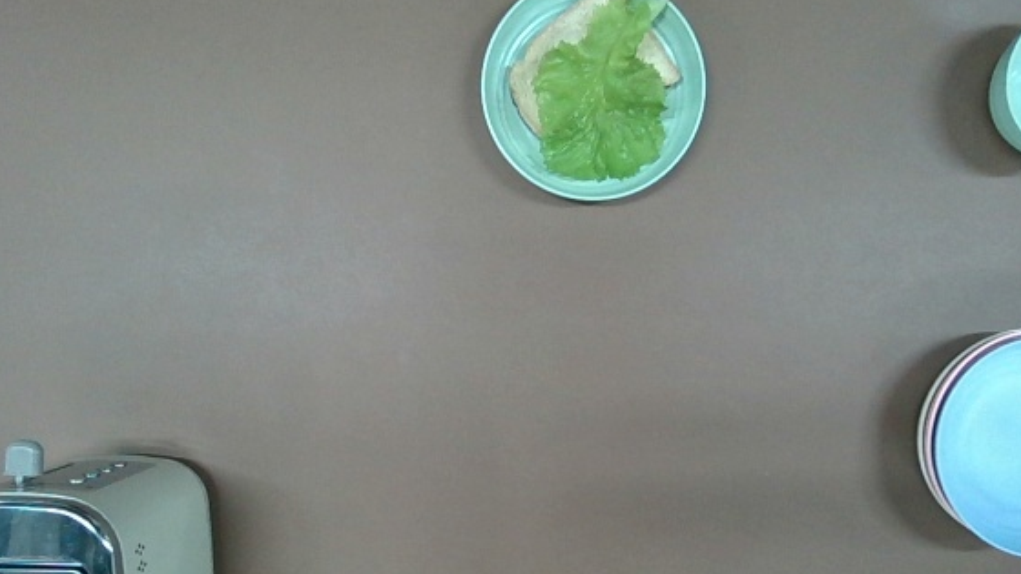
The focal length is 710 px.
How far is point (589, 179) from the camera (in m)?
0.637
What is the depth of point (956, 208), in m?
0.651
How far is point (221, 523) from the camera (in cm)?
66.5
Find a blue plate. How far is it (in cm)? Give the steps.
Position in the image: (1012, 451)
Edges: (1003, 347), (1003, 549)
Span in pixels = 549 - 347 = 202 px
Actual span ≈ 18.4 cm
Distance from the camera = focal length * actual span / span in pixels = 710 * 18.4 / 202 = 64.7 cm
